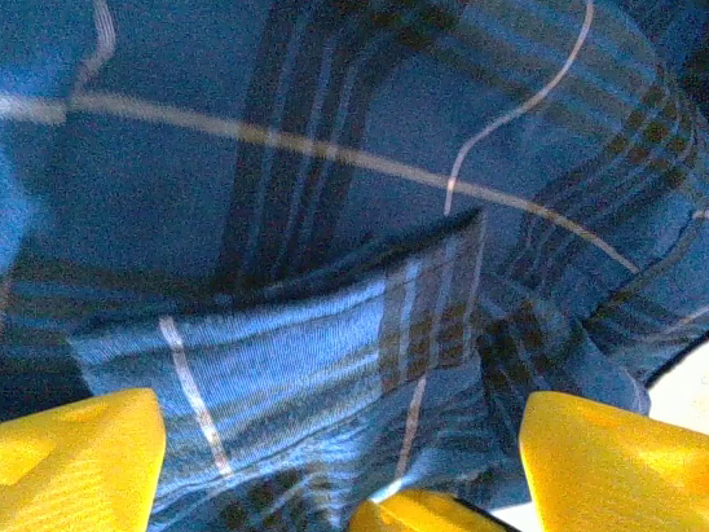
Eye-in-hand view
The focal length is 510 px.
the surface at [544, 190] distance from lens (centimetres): 19.9
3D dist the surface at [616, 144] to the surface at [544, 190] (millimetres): 30
